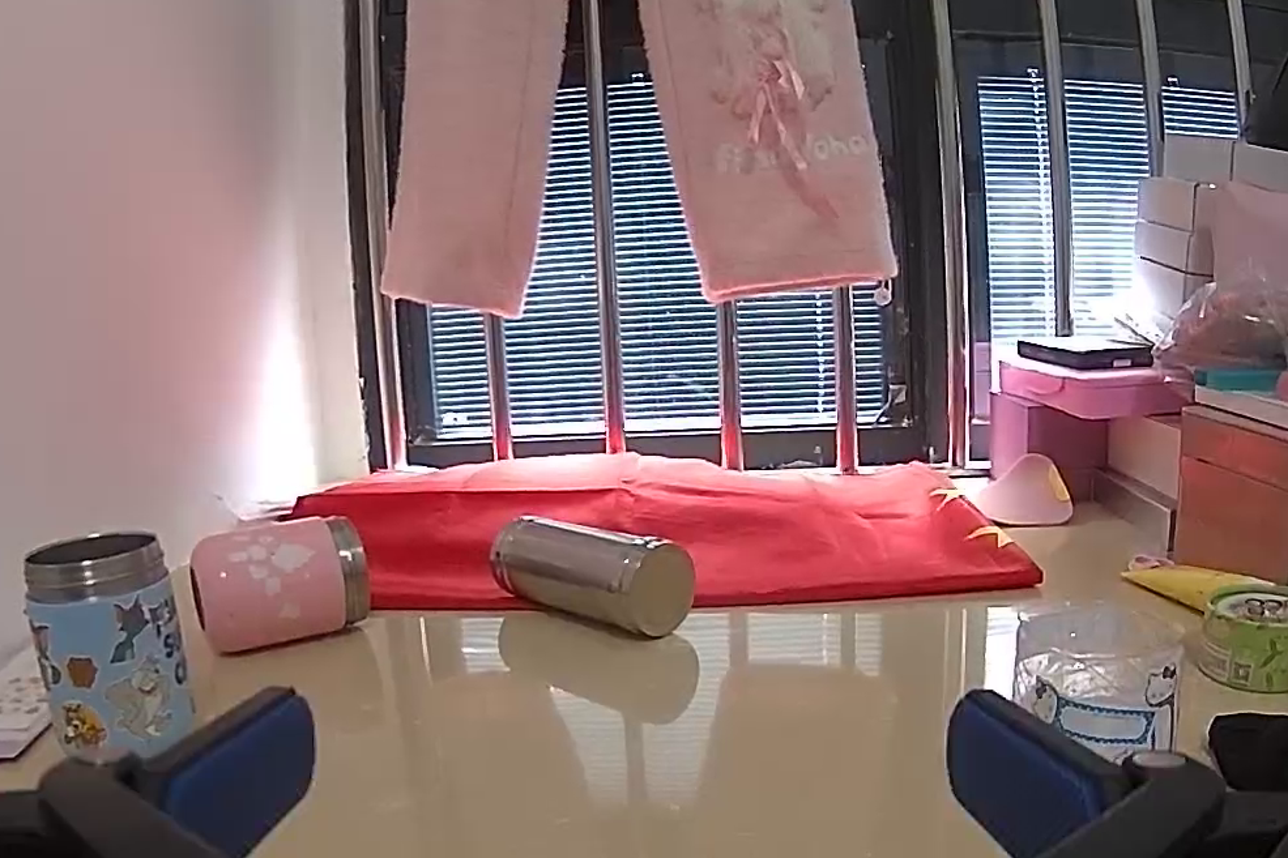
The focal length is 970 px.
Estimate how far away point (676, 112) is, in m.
0.981
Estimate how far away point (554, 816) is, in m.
0.415
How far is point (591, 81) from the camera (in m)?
1.039
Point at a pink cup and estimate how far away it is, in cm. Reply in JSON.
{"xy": [280, 580], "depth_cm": 61.6}
